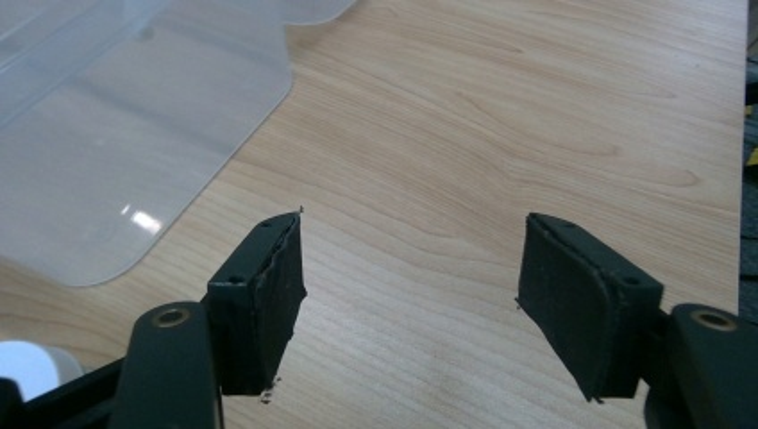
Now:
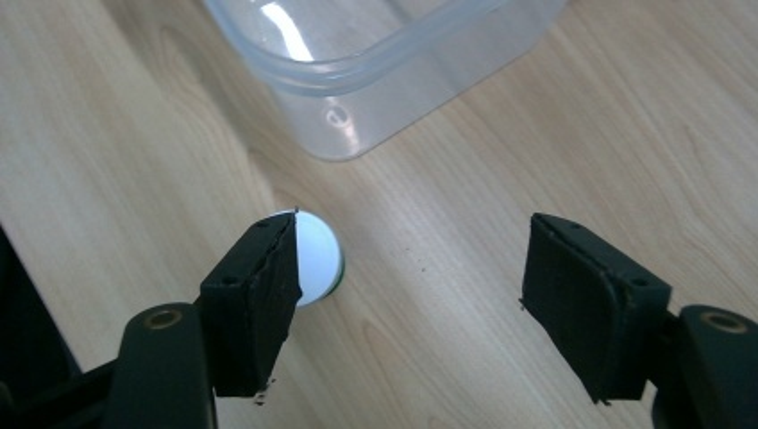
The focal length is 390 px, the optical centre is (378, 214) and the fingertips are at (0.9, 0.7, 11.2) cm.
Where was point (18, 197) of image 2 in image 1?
out of view
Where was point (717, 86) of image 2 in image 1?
[466, 56]
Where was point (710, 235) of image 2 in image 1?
[534, 166]
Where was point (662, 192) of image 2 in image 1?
[470, 151]
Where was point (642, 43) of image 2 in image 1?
[387, 51]
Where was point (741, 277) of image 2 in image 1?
[586, 189]
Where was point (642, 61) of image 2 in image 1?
[394, 63]
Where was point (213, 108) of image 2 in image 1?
out of view
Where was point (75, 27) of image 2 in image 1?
out of view
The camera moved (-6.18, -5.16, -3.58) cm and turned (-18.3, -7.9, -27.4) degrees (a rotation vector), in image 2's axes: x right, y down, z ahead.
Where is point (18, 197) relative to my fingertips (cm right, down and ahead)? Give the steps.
Same point in image 1: out of view, so can't triangulate
Estimated depth ≈ 21.2 cm
Right of the camera = (x − centre x) × depth ÷ focal length = (18 − 378) × 21.2 ÷ 390 = -19.6 cm
Down from the camera = (y − centre y) × depth ÷ focal length = (197 − 214) × 21.2 ÷ 390 = -0.9 cm
Offset = (right, down, depth) − fingertips = (-19.6, -0.9, 21.2) − (0.9, 0.7, 11.2) = (-20.5, -1.6, 10.0) cm
Between the fingers? no
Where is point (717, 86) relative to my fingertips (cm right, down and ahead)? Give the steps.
Same point in image 1: (466, 56)
Lens distortion: small
With the camera's turn undone = (466, 56) rotated by (18.3, 7.9, 27.4) degrees = (661, -33)
Disparity in y = -33 − 86 = -119 px
Pixels from centre = -33 − 214 = -247 px
Depth = (focal length × move down − pixels from centre × move ahead) ÷ disparity = (390 × (-5.16) − (-247) × (-3.58)) ÷ (-119) = (-2012.4 − 884.26) ÷ (-119) = -2896.66 ÷ (-119) = 24.3 cm
Right of the camera ≈ 21.4 cm
Down from the camera ≈ -8.0 cm
Offset = (right, down, depth) − fingertips = (21.4, -8.0, 24.3) − (0.9, 0.7, 11.2) = (20.5, -8.7, 13.1) cm
Between the fingers? no
